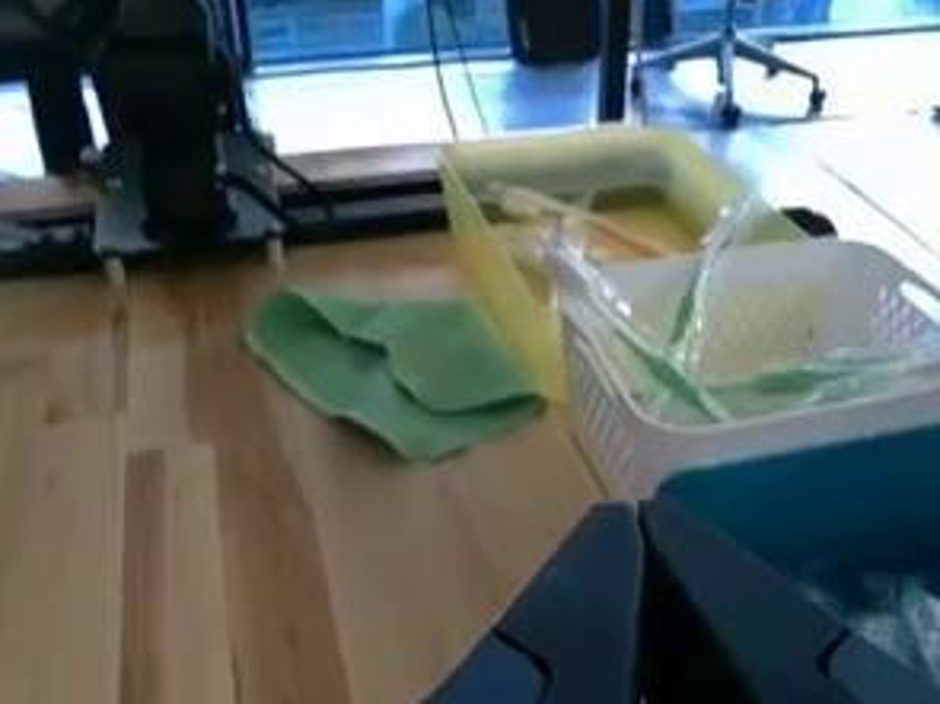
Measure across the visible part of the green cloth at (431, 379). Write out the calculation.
Physical size ~ 15.0 cm
Endpoints: (276, 370), (530, 386)
Size in the image = sqrt((530 - 276)**2 + (386 - 370)**2) = 255 px
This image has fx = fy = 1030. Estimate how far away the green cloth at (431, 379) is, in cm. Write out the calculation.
Distance = focal length * physical size / size in the image = 1030 * 15.0 / 255 = 60.6 cm
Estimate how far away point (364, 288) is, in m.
0.70
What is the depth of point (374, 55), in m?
3.73
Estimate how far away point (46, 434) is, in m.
0.55
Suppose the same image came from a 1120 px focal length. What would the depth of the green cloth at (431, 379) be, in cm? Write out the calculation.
Distance = focal length * physical size / size in the image = 1120 * 15.0 / 255 = 65.9 cm
